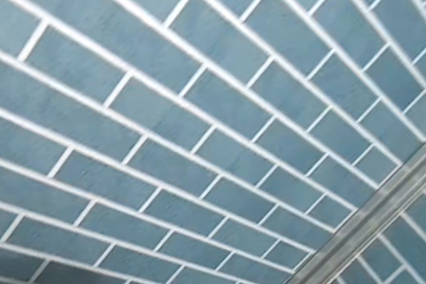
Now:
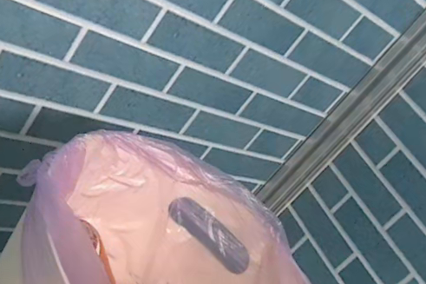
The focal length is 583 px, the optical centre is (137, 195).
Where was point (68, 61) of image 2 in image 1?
[77, 225]
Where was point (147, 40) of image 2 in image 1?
[143, 210]
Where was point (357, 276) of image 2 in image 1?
out of view
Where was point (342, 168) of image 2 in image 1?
out of view
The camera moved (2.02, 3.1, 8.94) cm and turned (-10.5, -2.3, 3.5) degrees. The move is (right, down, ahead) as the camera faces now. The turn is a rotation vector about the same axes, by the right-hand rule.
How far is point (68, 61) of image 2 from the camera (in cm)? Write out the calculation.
Same point in image 1: (77, 225)
Lens distortion: small, but non-square pixels can throw off triangulation
Depth ≈ 50.6 cm
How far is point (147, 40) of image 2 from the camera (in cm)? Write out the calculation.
Same point in image 1: (143, 210)
Lens distortion: small, but non-square pixels can throw off triangulation
Depth ≈ 52.8 cm
